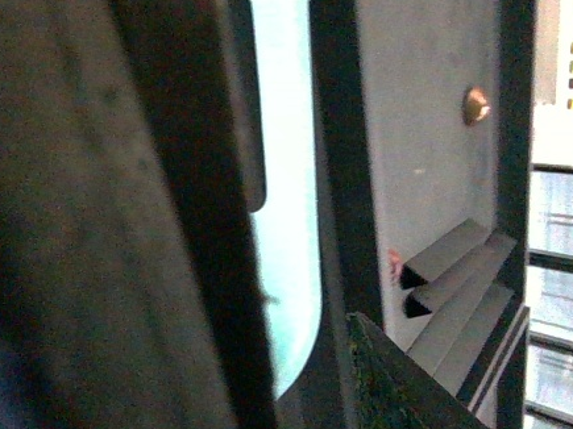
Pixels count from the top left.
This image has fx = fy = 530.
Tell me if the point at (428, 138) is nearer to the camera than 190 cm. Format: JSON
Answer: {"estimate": true}
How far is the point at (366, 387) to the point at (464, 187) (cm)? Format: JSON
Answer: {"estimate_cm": 103.3}
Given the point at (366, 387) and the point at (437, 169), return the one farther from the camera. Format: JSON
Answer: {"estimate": "point at (437, 169)"}
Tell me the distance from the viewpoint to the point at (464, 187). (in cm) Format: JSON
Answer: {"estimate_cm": 106.9}
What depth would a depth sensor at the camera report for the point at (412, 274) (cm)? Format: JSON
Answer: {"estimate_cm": 89.6}
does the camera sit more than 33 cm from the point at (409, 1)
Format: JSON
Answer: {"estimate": true}
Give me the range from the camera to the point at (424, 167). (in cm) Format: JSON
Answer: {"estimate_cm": 89.0}
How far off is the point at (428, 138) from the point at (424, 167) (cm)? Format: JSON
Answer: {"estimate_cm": 4.8}
